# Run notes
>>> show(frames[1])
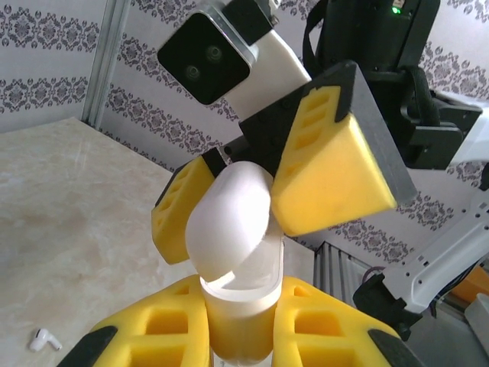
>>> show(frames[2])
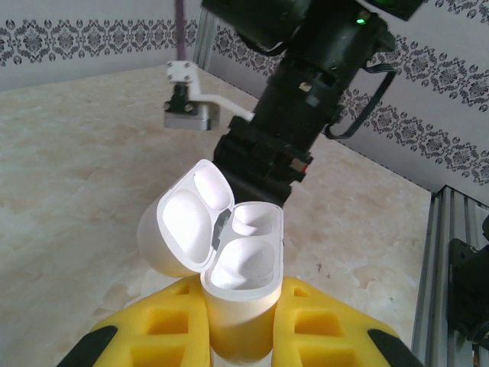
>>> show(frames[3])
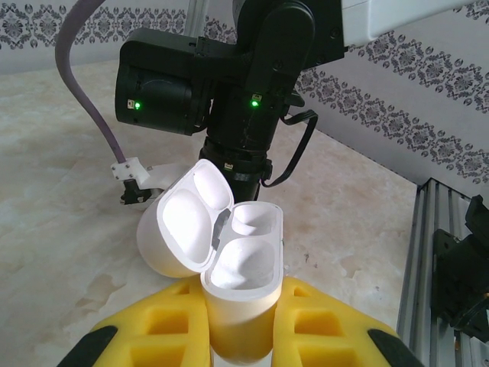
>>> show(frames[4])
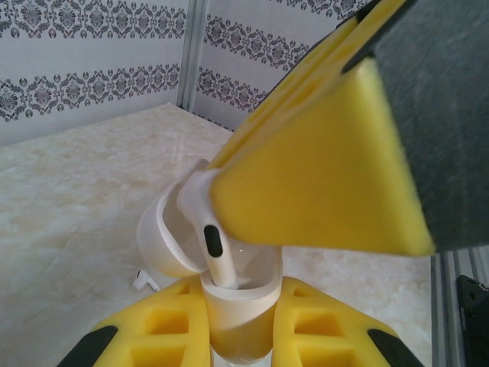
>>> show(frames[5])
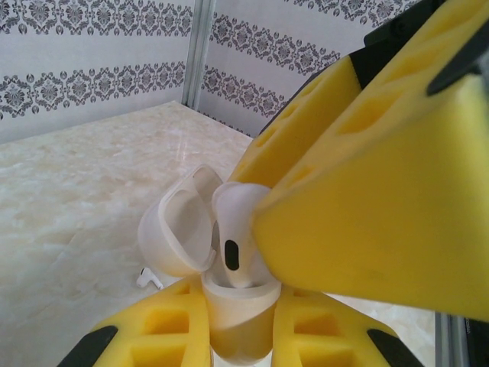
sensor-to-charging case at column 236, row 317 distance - 7.2 centimetres
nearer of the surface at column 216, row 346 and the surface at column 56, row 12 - the surface at column 216, row 346
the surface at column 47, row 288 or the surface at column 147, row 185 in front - the surface at column 47, row 288
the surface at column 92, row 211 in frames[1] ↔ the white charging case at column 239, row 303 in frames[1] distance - 53.0 centimetres
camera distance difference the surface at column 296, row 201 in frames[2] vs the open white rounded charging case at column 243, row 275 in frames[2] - 40.6 centimetres
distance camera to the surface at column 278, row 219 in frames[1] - 9.4 centimetres
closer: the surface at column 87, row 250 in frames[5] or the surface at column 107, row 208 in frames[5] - the surface at column 87, row 250 in frames[5]
